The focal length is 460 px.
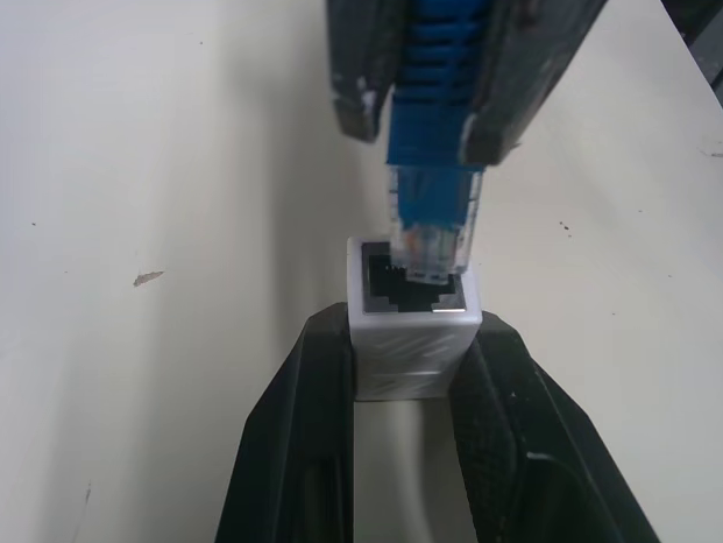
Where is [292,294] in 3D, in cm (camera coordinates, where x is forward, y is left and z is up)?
(11.3, 1.7, -0.6)

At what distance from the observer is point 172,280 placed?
0.374 feet

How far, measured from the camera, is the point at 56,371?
10.2 centimetres

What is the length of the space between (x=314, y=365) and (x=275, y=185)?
7.4 centimetres

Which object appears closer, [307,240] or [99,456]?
[99,456]

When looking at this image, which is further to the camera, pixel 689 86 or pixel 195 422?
pixel 689 86

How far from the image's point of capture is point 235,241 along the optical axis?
12.1 cm

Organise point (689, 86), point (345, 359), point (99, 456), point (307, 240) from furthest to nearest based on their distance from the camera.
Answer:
point (689, 86)
point (307, 240)
point (99, 456)
point (345, 359)

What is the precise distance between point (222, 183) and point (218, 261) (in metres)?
0.03

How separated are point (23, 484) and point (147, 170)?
0.08m

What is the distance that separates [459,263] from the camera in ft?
0.22

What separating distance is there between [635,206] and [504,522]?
10.4 centimetres

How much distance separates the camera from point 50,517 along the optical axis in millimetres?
87

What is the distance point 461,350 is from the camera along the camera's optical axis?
0.08 meters

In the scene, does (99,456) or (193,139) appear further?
(193,139)

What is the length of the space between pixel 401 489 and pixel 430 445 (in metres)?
0.01

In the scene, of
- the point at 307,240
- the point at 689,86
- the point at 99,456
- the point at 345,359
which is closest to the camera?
the point at 345,359

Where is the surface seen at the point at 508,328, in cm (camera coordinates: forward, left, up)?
(7.9, -2.5, -1.0)

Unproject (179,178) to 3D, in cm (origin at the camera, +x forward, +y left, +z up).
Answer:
(13.1, 5.2, 2.7)

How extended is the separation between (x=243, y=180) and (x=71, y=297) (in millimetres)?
54

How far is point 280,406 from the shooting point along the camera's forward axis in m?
0.07

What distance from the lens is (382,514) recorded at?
0.09m

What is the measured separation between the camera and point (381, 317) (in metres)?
0.07
